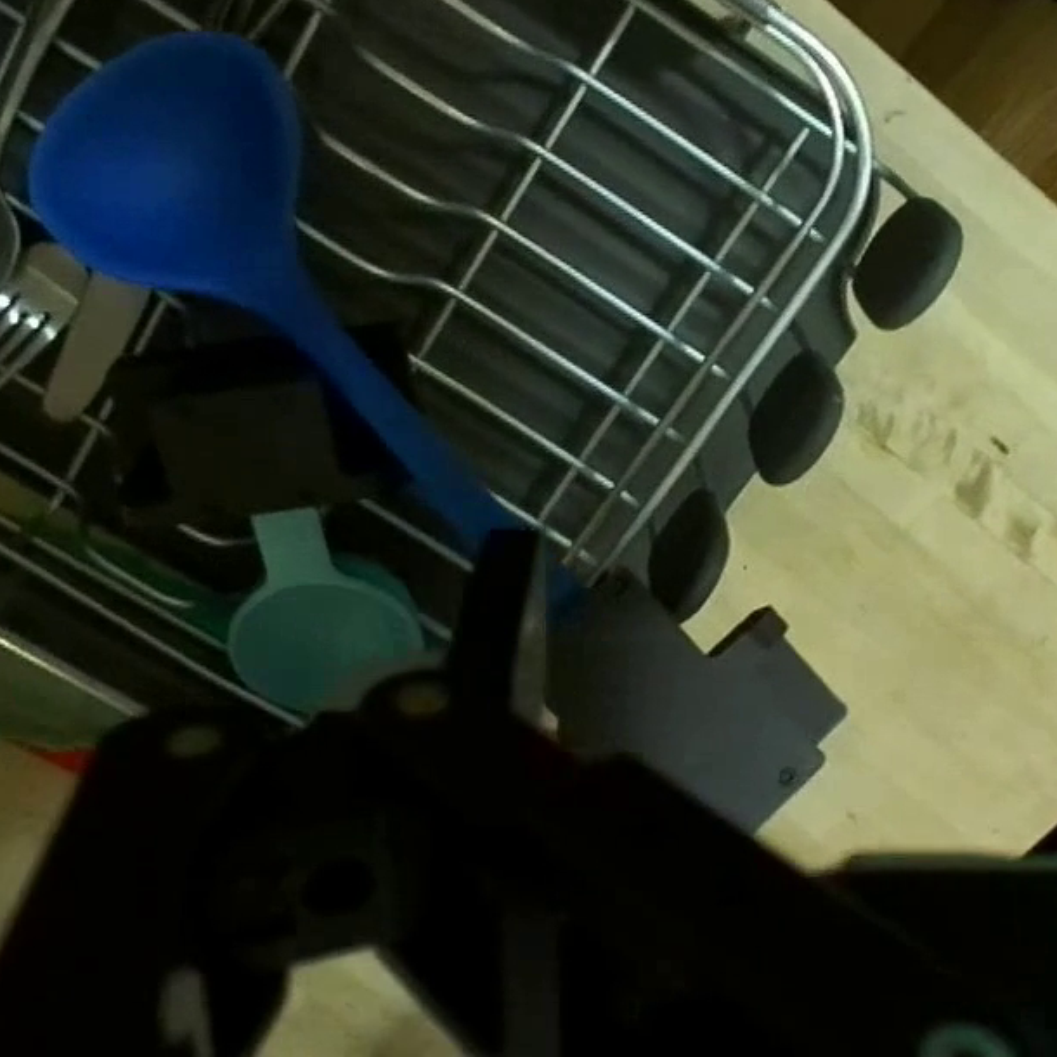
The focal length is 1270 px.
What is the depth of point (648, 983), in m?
0.083
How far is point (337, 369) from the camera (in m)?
0.411
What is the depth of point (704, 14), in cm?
44.2
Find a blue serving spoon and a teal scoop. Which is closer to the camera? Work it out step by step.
Blue serving spoon: at (188, 167), depth ≈ 38.6 cm
Teal scoop: at (326, 641), depth ≈ 47.5 cm
Comparison: 38.6 < 47.5
Closer to the camera: blue serving spoon
